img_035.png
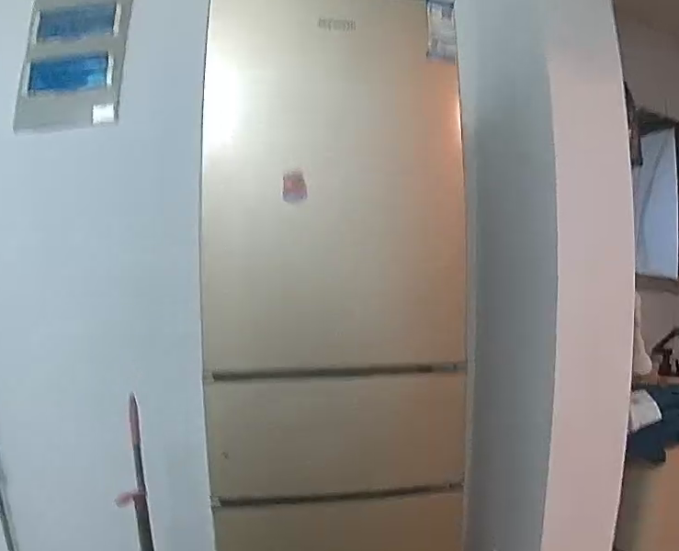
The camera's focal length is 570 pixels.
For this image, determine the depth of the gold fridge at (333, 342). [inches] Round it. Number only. 42
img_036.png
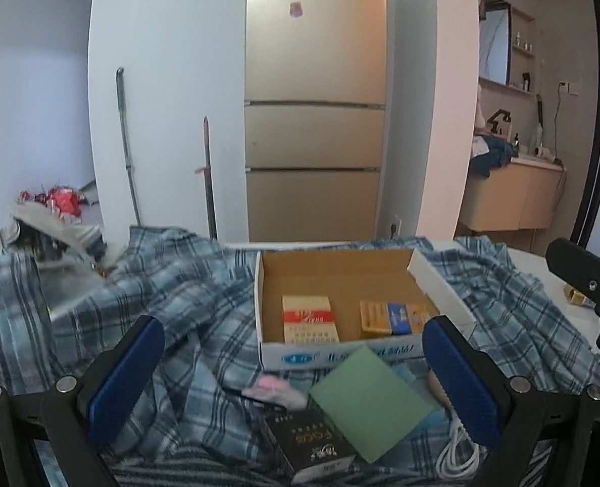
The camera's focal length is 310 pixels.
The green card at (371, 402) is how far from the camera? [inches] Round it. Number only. 9
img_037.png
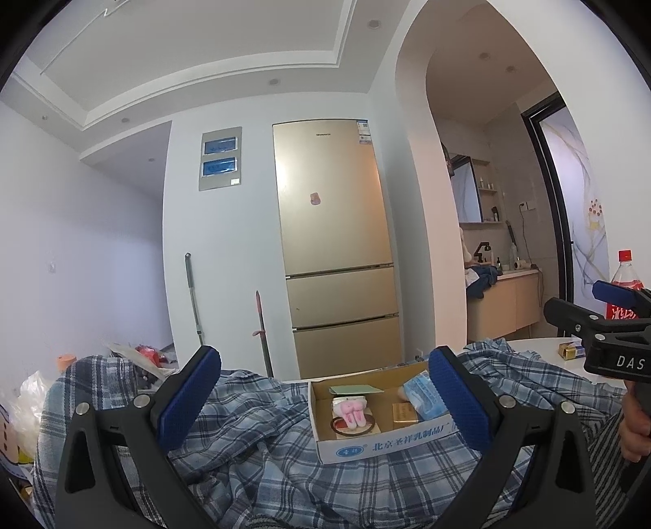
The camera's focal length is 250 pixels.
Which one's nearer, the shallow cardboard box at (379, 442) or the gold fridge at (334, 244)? shallow cardboard box
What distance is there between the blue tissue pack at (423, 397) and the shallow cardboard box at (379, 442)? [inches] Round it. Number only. 4
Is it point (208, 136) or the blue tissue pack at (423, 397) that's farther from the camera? point (208, 136)
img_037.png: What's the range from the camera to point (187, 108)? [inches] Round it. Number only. 61
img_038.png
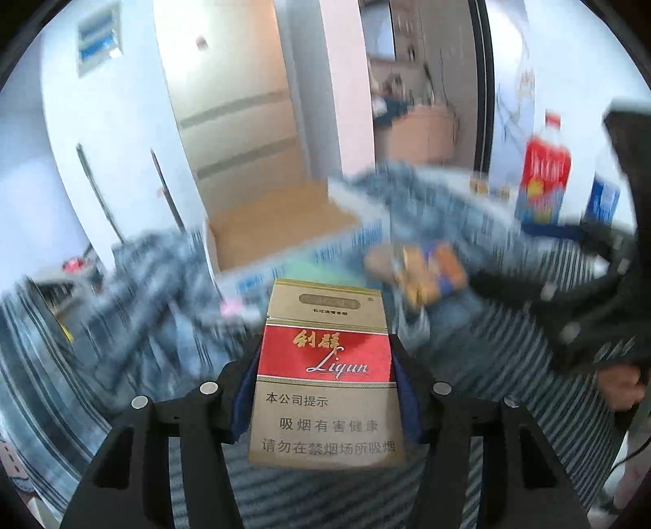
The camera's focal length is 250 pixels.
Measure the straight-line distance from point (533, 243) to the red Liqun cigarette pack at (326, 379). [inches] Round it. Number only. 16
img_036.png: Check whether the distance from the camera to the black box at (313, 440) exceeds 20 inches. no
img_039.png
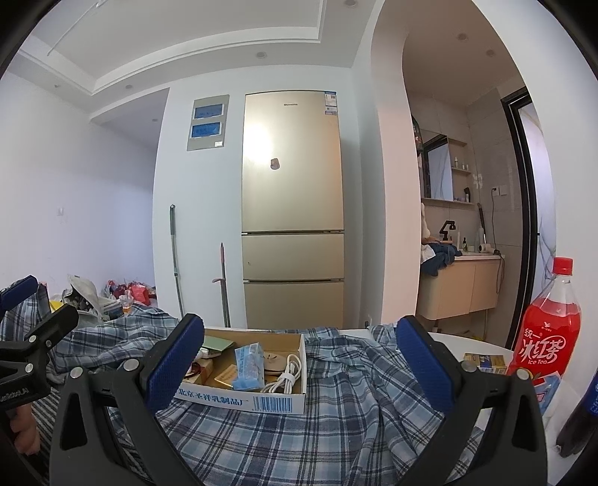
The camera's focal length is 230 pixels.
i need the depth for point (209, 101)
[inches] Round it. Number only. 62
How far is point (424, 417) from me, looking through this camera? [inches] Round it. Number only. 7
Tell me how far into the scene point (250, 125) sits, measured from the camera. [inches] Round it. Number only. 44
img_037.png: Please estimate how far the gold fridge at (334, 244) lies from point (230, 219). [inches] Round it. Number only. 34
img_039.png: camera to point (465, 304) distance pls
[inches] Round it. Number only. 50
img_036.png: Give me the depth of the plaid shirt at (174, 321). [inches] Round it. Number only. 12
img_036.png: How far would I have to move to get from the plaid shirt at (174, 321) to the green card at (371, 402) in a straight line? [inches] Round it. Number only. 9
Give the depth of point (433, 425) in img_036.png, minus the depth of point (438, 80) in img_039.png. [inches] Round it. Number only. -43
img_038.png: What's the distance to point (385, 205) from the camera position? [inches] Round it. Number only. 17
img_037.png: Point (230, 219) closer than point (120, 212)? yes
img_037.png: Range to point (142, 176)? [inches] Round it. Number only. 96
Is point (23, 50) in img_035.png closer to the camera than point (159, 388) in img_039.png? no
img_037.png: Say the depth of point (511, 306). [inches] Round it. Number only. 53
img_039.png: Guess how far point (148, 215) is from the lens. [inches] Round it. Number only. 122
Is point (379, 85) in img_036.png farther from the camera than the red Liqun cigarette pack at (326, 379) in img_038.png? yes
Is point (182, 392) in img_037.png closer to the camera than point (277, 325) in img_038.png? yes
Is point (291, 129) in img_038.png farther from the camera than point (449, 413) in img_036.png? yes
